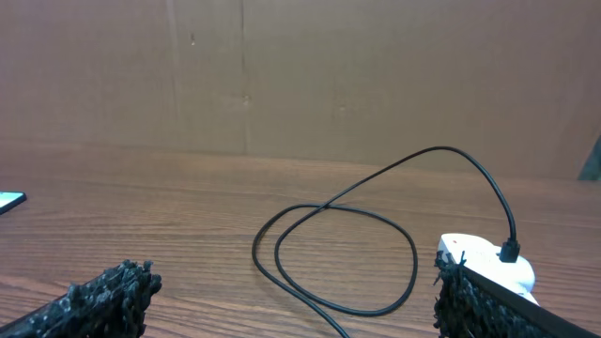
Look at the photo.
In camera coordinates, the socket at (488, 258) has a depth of 29.1 centimeters.
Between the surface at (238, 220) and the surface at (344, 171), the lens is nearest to the surface at (238, 220).
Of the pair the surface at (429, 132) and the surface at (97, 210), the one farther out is the surface at (429, 132).
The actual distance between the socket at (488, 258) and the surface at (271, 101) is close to 44.5 centimeters.
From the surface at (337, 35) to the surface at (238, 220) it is 36.1 centimeters.
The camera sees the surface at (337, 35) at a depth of 53.8 centimeters.
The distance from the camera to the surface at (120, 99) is 64.4 centimeters.
